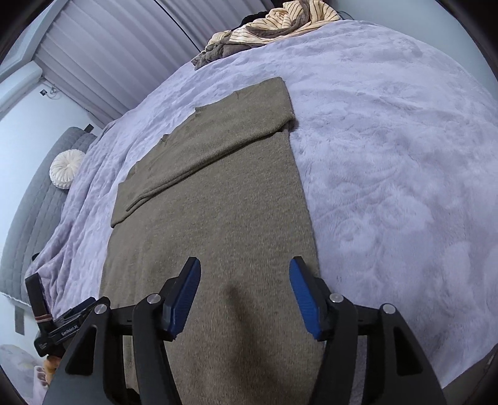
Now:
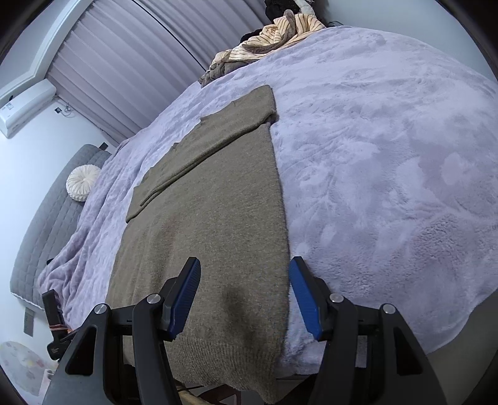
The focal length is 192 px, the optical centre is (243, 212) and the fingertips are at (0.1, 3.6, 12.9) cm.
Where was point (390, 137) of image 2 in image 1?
[444, 203]
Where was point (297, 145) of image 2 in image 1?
[334, 180]
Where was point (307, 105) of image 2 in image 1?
[338, 118]
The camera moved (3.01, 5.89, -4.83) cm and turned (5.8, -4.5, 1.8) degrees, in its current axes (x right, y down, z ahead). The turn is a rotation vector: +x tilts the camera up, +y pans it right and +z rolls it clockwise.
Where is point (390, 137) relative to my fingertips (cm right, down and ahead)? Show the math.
Match in image 1: (444, 203)
Lens distortion: too large to triangulate
Estimated depth ≈ 11.9 cm
Right of the camera ≈ 12.5 cm
Down from the camera ≈ -6.4 cm
Offset = (right, down, depth) − fingertips = (12.5, -6.4, 11.9) − (0.1, 3.6, 12.9) = (12.4, -10.0, -1.0) cm
If I closed now, would that point be between the fingertips? no
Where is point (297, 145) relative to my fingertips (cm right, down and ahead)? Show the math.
Match in image 1: (334, 180)
Lens distortion: small
With the camera's turn undone = (334, 180) rotated by (-5.8, 4.5, -1.8) degrees = (351, 196)
Parallax in x = 351 − 297 = 54 px
Pixels from centre = 351 − 243 = 108 px
Depth = (focal length × move right − pixels from centre × move ahead) ÷ parallax = (192 × 3.01 − 108 × (-4.83)) ÷ 54 = (577.92 − (-521.64)) ÷ 54 = 1099.56 ÷ 54 = 20.4 cm
Right of the camera ≈ 6.1 cm
Down from the camera ≈ -7.7 cm
Offset = (right, down, depth) − fingertips = (6.1, -7.7, 20.4) − (0.1, 3.6, 12.9) = (6.0, -11.3, 7.5) cm
If I closed now, would that point be between the fingertips? no
